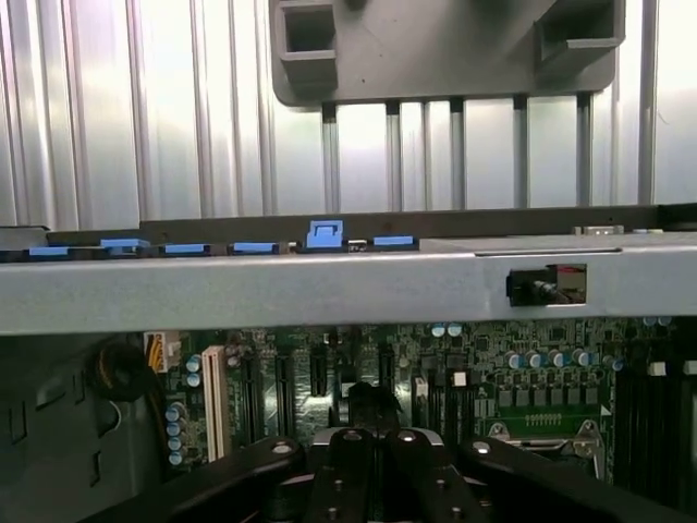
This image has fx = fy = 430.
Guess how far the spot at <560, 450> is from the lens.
25.9 centimeters
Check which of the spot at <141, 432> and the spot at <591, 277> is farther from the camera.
the spot at <141, 432>
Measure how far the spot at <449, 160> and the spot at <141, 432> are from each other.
24.5 centimeters
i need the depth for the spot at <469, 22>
25.7 centimeters
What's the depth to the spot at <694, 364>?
24.1 centimeters
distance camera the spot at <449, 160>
26.9 centimeters
